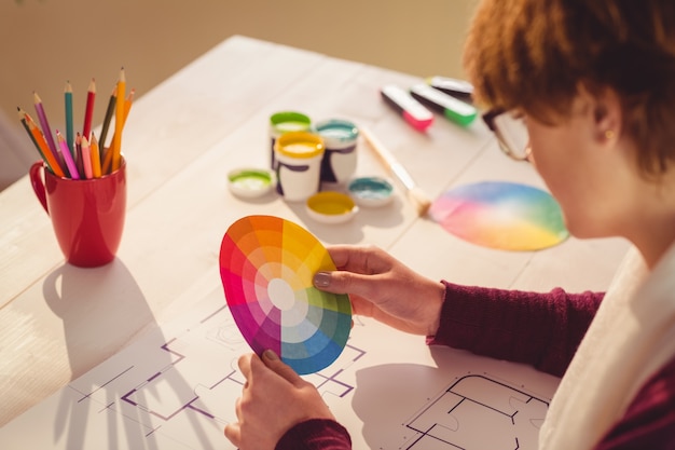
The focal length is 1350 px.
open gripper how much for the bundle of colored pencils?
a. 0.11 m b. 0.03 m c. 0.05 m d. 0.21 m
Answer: a. 0.11 m
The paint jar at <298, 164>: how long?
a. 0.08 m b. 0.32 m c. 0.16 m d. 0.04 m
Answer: a. 0.08 m
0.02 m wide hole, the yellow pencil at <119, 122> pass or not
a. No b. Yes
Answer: b. Yes
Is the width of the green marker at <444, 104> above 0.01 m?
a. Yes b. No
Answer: a. Yes
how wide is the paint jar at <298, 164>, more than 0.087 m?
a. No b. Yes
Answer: a. No
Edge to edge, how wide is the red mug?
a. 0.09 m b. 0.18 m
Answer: a. 0.09 m
